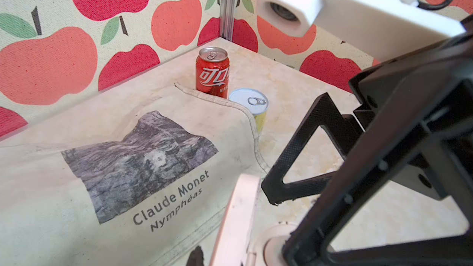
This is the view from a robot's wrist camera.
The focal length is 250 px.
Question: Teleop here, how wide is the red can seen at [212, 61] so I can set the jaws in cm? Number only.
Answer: 6.0

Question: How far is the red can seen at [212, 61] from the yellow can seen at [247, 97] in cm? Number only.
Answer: 9.1

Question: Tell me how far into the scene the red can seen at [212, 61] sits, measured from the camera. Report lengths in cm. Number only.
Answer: 45.5

